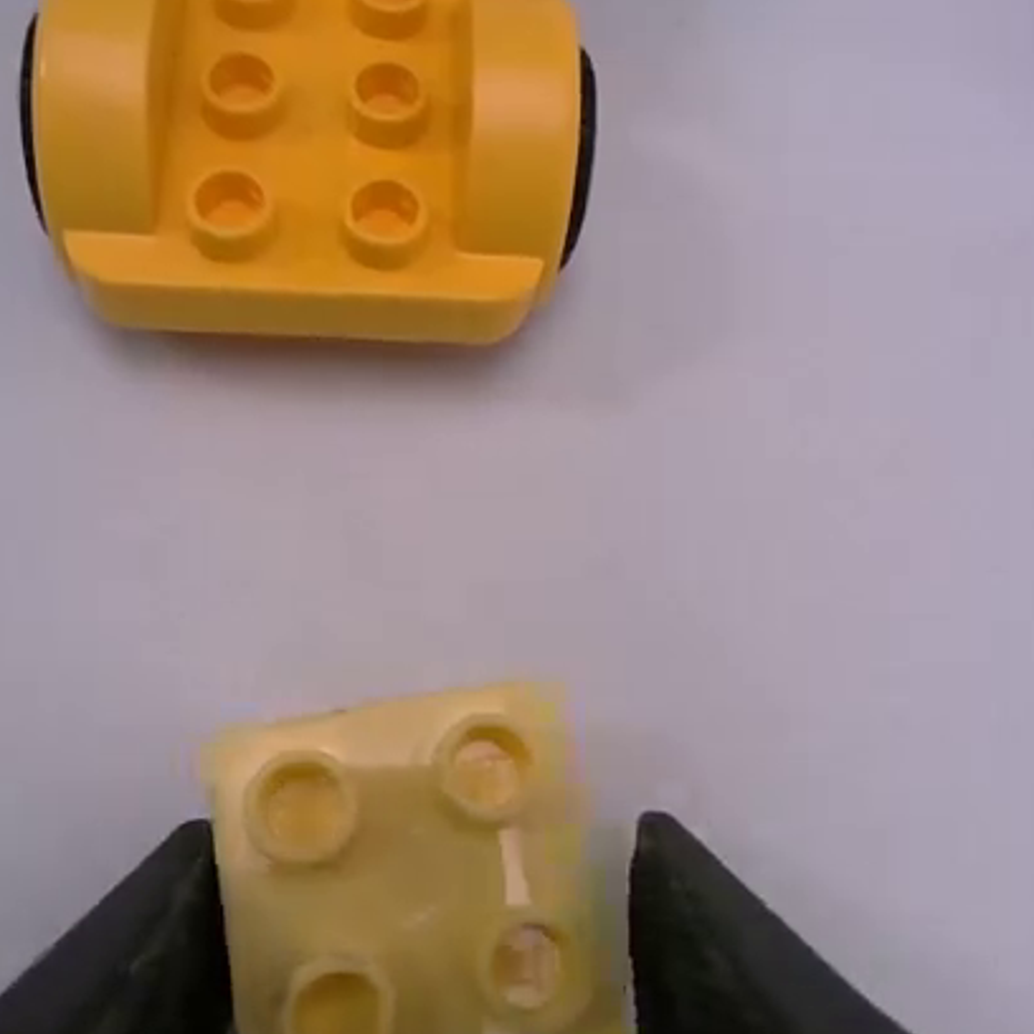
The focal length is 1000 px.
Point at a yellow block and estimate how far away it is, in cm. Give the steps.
Location: (419, 954)
Endpoints: (230, 935), (592, 892)
Size in pixels = √((592 - 230)² + (935 - 892)²) = 365 px
Physical size ≈ 3.1 cm
Depth = focal length × physical size / size in pixels = 1000 × 3.1 / 365 = 8.5 cm
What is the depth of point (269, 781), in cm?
8.6
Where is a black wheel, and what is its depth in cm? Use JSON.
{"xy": [26, 69], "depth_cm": 10.7}
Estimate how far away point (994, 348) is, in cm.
13.4
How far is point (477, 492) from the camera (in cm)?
12.0
